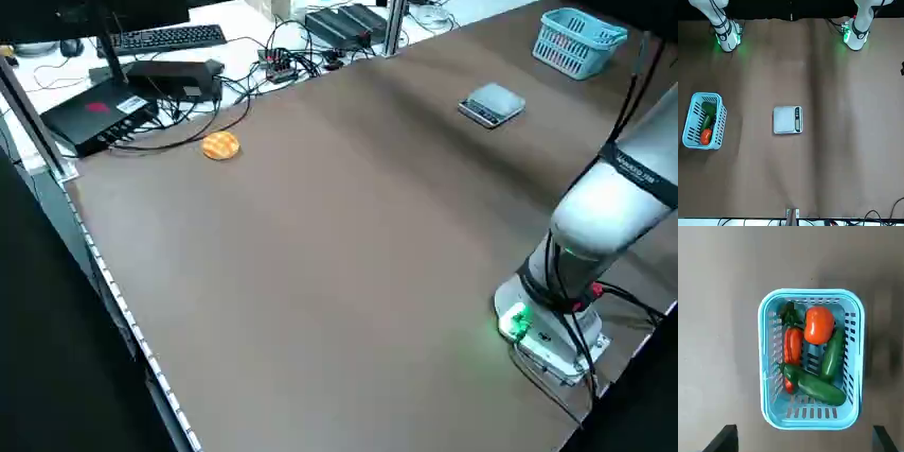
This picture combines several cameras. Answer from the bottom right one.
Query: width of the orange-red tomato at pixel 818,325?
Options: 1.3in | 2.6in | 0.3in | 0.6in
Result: 2.6in
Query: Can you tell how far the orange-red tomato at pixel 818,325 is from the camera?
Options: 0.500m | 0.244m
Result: 0.500m
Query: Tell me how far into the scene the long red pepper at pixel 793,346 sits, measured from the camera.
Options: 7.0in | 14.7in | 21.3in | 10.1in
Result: 21.3in
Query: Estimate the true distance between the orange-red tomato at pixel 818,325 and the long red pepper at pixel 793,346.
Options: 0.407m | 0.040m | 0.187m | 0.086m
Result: 0.086m
